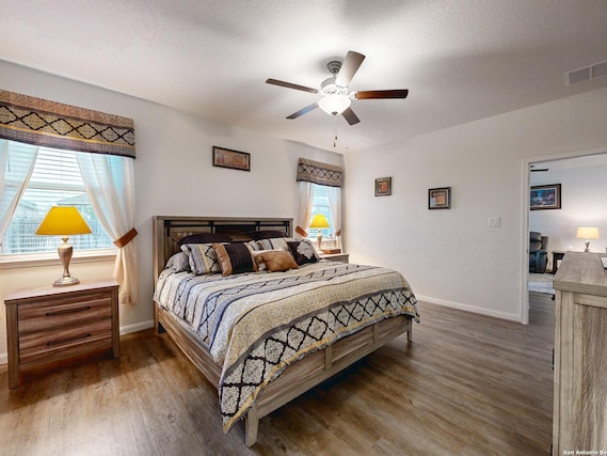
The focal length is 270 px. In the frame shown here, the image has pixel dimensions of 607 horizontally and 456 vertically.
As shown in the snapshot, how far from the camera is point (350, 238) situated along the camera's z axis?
17.4 feet

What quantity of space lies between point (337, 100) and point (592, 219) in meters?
7.19

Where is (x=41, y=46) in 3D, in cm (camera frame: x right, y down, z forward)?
(-208, -144, 222)

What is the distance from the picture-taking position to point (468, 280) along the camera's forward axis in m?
3.72

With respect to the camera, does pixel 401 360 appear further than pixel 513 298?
No

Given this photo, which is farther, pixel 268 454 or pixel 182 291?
pixel 182 291

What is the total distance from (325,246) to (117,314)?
3.44 meters

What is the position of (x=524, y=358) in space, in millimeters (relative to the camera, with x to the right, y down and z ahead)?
(2042, 1201, 2401)

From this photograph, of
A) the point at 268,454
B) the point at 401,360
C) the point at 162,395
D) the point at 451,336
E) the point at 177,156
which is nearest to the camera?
the point at 268,454

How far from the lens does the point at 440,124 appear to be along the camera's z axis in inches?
147

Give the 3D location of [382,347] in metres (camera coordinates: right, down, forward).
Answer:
(0.81, 1.22, 2.72)

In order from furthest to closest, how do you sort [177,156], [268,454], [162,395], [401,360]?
[177,156]
[401,360]
[162,395]
[268,454]

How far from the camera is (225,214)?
3.87m

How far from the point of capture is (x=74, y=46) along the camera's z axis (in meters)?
2.21

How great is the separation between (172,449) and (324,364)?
3.31 ft

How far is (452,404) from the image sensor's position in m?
1.83

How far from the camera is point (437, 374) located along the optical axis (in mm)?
2188

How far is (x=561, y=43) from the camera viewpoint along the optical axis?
1.99 meters

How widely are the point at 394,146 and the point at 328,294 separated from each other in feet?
11.3

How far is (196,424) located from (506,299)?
12.1 feet

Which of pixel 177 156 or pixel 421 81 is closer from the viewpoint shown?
pixel 421 81

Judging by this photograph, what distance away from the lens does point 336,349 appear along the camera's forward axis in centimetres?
204

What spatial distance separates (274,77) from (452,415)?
3079 millimetres
